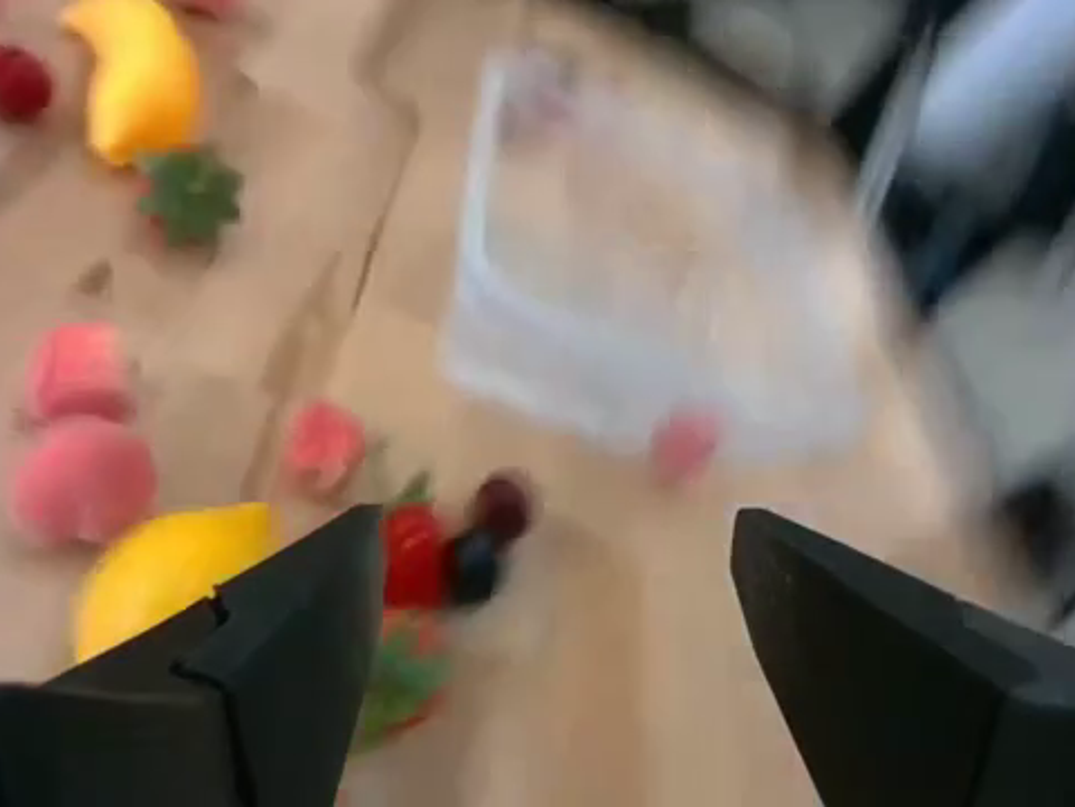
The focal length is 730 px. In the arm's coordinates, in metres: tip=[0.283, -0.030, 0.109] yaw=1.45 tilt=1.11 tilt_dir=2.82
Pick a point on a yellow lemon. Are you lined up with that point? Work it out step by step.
Yellow lemon: at (189, 550)
Spot straight below the gripper: (389, 731)
Error right in the picture ≈ -0.056 m
Error up in the picture ≈ 0.026 m
Picture right, in the arm's axes = (cos(yaw), sin(yaw)) = (cos(1.45), sin(1.45)) = (0.121, 0.993)
Picture up, in the arm's axes = (-sin(yaw), cos(yaw)) = (-0.993, 0.121)
Move = error right × picture right + error up × picture up = -0.056 × (0.121, 0.993) + 0.026 × (-0.993, 0.121) = (-0.033, -0.052) m
Goal = tip + move = (0.283, -0.030) + (-0.033, -0.052) = (0.250, -0.082) m
Length of the move = √((-0.033)² + (-0.052)²) = 0.062 m
Lined up (within 0.02 m)? 0.062 ≥ 0.02, so no
